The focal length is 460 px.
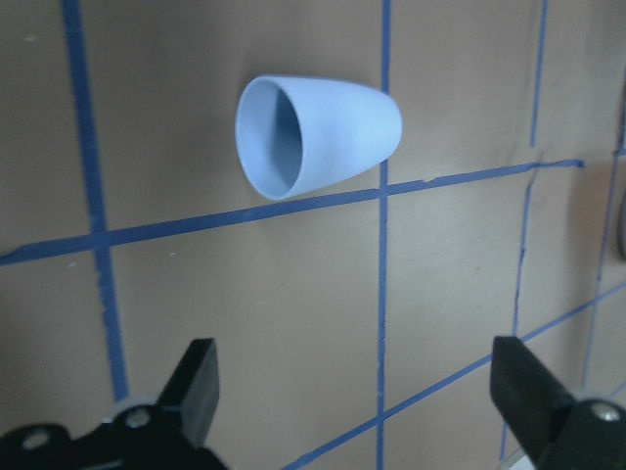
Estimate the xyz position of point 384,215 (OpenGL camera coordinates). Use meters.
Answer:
(0.059, 0.016, -0.423)

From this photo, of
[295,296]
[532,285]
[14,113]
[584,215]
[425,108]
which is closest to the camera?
[14,113]

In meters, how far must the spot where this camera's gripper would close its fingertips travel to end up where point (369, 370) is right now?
0.31

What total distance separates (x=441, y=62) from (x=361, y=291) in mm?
227

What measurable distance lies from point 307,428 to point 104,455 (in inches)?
13.80

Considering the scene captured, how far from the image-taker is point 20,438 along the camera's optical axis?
0.09 metres

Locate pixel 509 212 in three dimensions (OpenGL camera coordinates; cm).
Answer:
(22.4, 2.4, -54.5)

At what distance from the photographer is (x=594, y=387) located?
0.82 meters

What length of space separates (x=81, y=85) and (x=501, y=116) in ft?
1.35

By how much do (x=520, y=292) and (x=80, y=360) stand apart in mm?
517

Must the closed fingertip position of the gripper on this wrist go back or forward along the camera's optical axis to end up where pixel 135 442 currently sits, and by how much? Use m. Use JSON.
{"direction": "back", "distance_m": 0.068}

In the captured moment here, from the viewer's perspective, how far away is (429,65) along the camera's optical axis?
1.377 feet

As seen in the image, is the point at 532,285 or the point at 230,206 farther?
the point at 532,285

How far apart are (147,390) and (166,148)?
16.6 centimetres

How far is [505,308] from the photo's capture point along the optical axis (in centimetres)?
58.3

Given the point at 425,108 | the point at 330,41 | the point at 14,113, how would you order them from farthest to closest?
the point at 425,108 > the point at 330,41 > the point at 14,113

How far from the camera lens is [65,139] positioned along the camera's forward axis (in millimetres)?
260

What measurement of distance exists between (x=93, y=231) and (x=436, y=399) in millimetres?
419

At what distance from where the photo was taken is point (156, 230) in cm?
30.0

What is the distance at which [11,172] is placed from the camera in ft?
0.81

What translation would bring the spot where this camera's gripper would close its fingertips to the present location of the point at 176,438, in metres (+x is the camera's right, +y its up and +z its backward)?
(-0.040, -0.002, 0.068)

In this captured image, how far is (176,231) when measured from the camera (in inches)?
12.15

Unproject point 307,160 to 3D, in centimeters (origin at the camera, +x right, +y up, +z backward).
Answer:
(-0.8, 4.3, -26.8)

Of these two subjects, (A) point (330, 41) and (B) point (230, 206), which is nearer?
(B) point (230, 206)

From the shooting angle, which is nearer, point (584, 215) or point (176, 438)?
point (176, 438)

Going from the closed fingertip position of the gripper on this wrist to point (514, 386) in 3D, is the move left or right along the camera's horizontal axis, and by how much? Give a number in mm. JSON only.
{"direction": "right", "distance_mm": 42}

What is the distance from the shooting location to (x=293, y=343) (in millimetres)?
387
